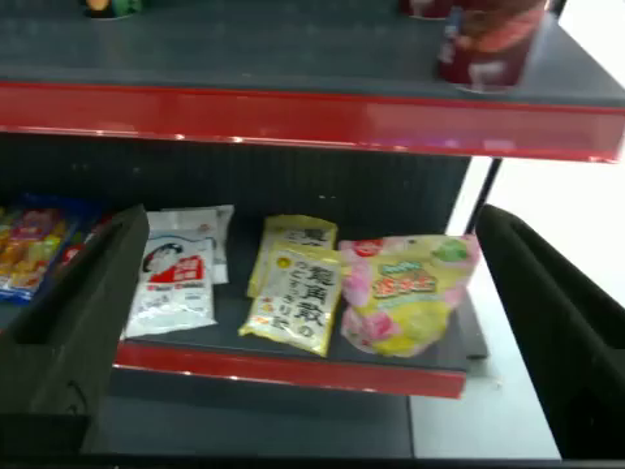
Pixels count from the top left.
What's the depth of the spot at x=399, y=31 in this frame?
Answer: 0.426 m, roughly.
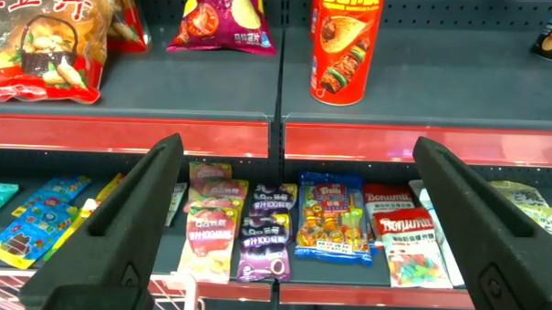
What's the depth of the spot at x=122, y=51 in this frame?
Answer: 0.466 m, roughly.
